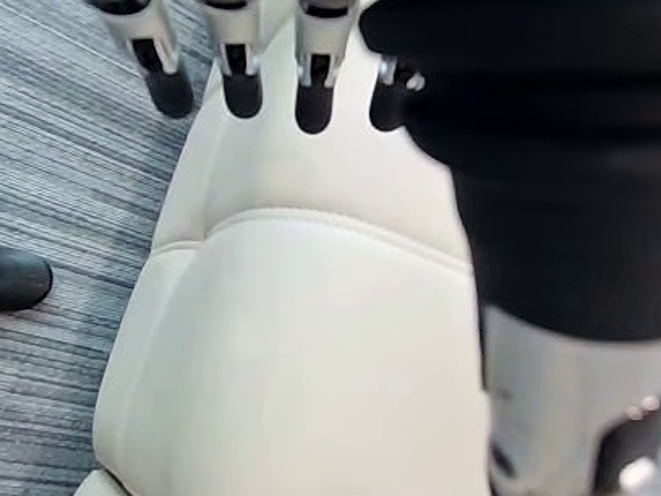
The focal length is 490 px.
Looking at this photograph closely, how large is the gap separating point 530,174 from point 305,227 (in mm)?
229

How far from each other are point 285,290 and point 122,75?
17.83 inches

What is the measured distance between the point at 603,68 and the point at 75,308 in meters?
0.592

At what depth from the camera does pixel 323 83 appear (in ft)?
0.537

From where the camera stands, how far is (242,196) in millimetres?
338

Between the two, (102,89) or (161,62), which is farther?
(102,89)

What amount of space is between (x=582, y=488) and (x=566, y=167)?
5.7cm

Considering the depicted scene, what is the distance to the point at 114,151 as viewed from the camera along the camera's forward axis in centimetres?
56.5

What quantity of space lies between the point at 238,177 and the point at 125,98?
1.037 ft

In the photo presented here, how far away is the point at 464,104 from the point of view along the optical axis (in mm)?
57

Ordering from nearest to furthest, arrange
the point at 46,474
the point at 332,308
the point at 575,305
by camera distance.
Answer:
the point at 575,305 < the point at 332,308 < the point at 46,474

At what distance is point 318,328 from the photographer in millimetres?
255

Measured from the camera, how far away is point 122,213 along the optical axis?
56.5 centimetres

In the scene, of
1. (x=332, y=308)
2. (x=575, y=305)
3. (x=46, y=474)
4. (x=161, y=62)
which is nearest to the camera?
(x=575, y=305)

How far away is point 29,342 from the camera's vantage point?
0.517 metres

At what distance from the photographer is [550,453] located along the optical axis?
0.259 ft

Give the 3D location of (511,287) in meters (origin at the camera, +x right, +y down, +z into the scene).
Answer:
(0.024, 0.005, 0.066)

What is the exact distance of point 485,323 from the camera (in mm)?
75

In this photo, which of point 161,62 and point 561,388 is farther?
point 161,62

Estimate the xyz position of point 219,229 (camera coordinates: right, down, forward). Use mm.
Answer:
(-80, -13, 345)

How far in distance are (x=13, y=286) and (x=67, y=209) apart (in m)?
0.097

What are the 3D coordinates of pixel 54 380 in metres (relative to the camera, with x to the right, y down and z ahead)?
(-0.299, 0.142, 0.527)

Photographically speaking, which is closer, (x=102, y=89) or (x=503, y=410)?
(x=503, y=410)
